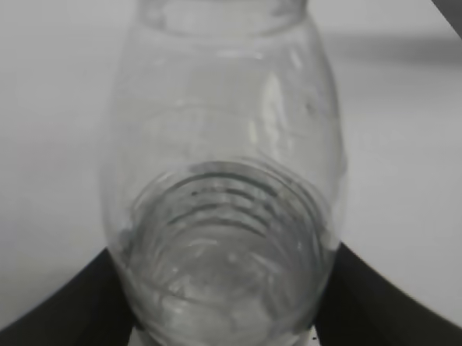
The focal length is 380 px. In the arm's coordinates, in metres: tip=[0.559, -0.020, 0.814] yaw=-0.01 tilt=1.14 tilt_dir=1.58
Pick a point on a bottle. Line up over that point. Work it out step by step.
Bottle: pixel (224, 160)
Going straight down, the gripper lands at: (227, 334)
Error right in the picture ≈ 0.000 m
Error up in the picture ≈ 0.105 m
Picture right, in the arm's axes = (cos(yaw), sin(yaw)) = (cos(-0.01), sin(-0.01)) = (1.000, -0.010)
Picture up, in the arm's axes = (-sin(yaw), cos(yaw)) = (0.010, 1.000)
Move = error right × picture right + error up × picture up = 0.000 × (1.000, -0.010) + 0.105 × (0.010, 1.000) = (0.001, 0.105) m
New position = tip + move = (0.559, -0.020) + (0.001, 0.105) = (0.560, 0.085) m
Distance to move = √(0.001² + 0.105²) = 0.105 m
Lined up already (within 0.02 m)? 0.105 ≥ 0.02, so no
